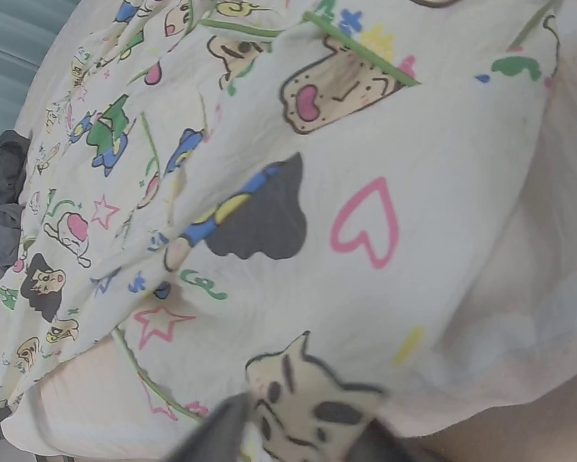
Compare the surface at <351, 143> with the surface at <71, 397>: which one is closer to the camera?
the surface at <351, 143>
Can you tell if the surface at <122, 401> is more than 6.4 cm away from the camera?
yes
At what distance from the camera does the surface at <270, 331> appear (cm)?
9.0 cm
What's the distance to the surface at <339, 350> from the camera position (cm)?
7.2 cm
